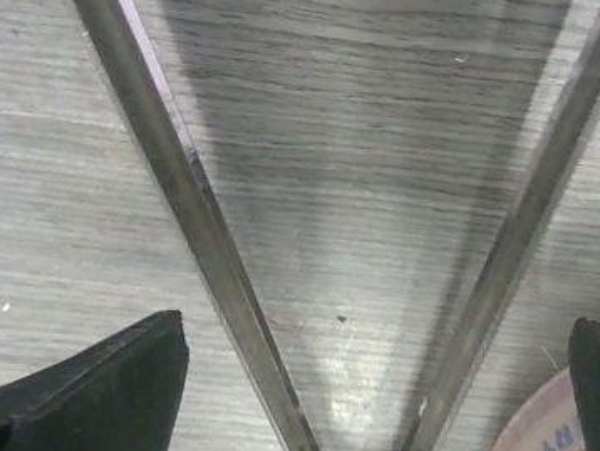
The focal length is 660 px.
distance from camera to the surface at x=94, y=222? 16.2 centimeters
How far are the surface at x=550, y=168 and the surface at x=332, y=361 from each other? 7.7 centimeters
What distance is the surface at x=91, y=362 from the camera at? 11.6 centimeters
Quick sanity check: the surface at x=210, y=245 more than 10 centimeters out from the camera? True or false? true
